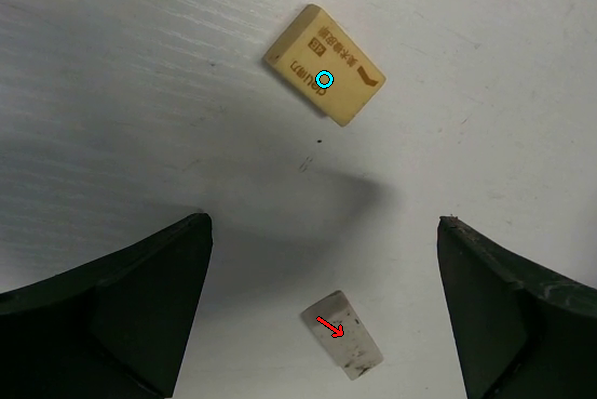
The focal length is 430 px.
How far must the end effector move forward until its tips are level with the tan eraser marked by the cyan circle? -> 1.0 in
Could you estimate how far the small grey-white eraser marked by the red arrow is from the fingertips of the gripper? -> 2.9 in
